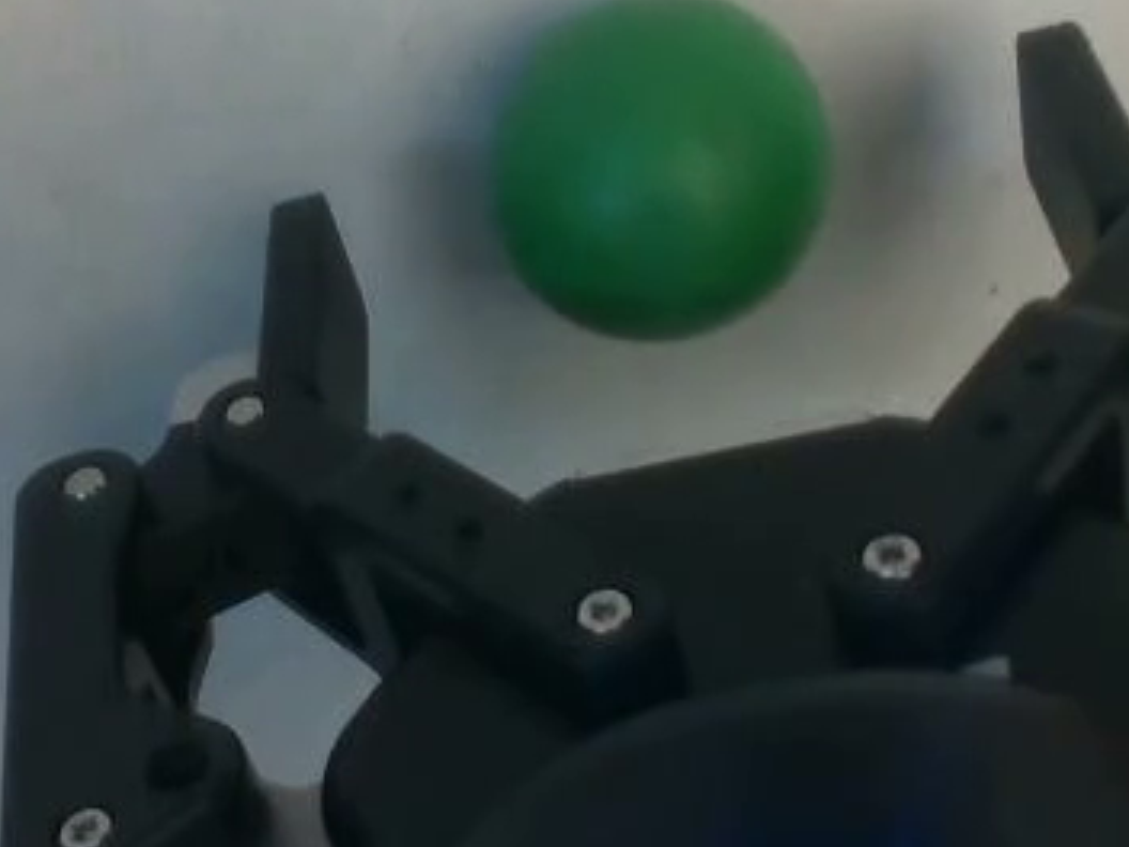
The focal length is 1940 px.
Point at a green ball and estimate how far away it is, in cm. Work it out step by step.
Pixel: (665, 149)
Edges: (495, 165), (829, 165)
Size in pixels = 829 - 495 = 334 px
True size ~ 3.9 cm
Depth = focal length * true size / size in pixels = 1940 * 3.9 / 334 = 22.7 cm
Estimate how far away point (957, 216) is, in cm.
27.4
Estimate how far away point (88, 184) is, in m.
0.261
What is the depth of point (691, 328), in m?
0.237
